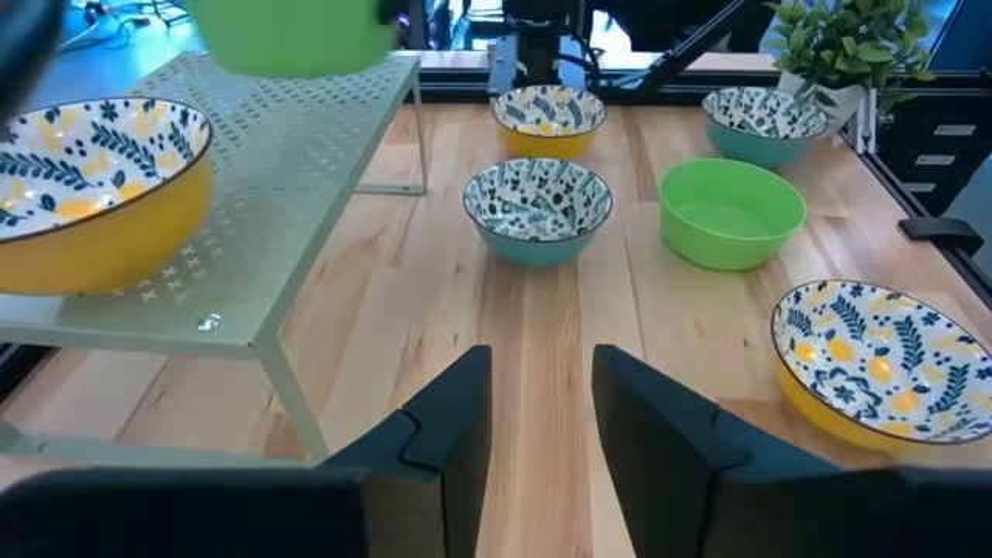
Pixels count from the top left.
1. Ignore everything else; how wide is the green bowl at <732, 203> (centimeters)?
Best guess: 11.3 centimeters.
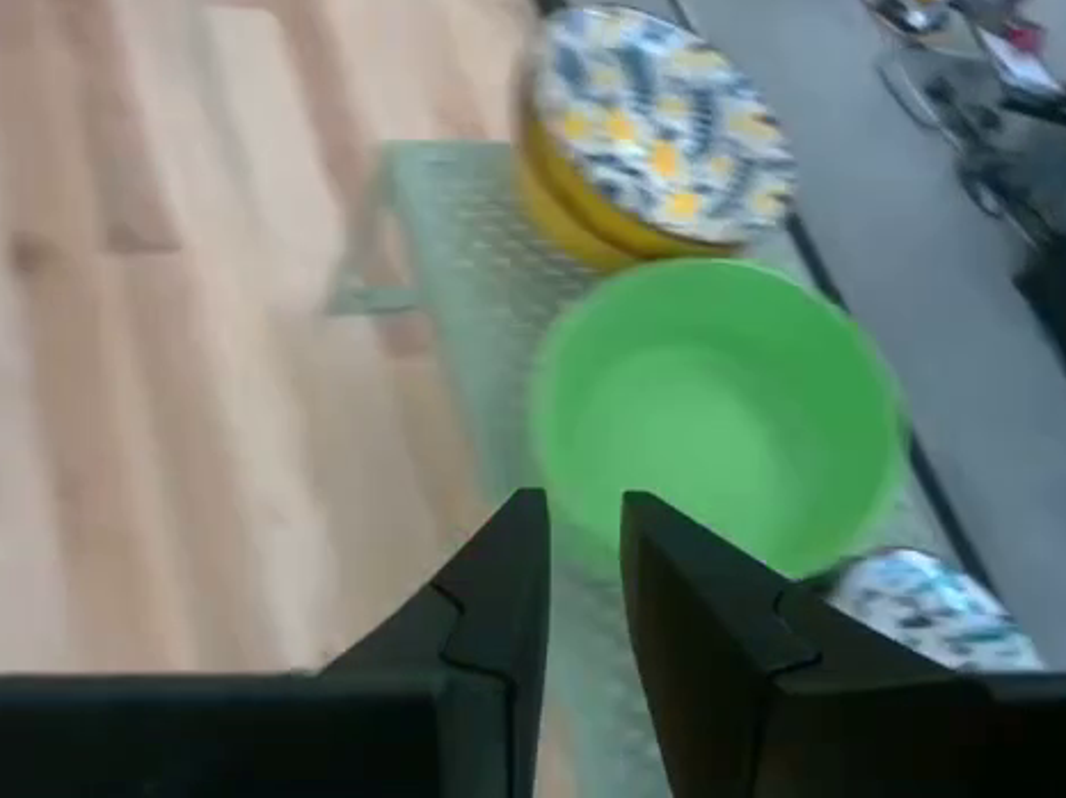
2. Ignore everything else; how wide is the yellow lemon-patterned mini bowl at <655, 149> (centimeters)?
Best guess: 11.6 centimeters.
